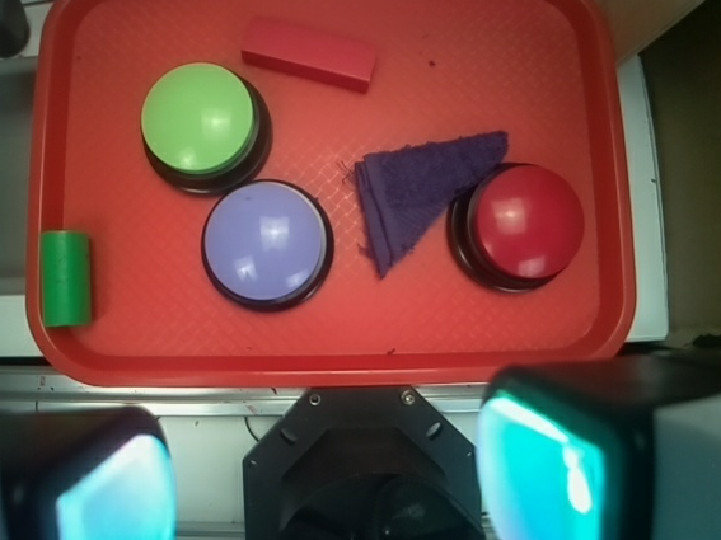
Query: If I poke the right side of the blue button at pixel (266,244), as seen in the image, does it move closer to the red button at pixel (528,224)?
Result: No
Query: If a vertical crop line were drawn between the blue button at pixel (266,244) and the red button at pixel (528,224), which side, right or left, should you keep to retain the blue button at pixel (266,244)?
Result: Left
